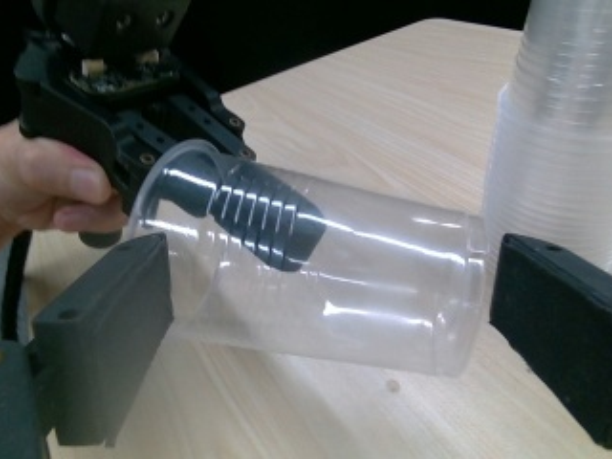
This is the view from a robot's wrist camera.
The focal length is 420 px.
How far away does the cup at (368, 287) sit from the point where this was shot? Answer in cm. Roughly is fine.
13
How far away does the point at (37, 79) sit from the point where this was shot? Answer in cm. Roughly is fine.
15
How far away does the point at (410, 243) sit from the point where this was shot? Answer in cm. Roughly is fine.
13
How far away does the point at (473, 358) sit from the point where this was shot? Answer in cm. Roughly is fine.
20
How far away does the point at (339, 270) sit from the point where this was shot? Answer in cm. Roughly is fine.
13
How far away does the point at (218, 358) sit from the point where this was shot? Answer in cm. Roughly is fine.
22
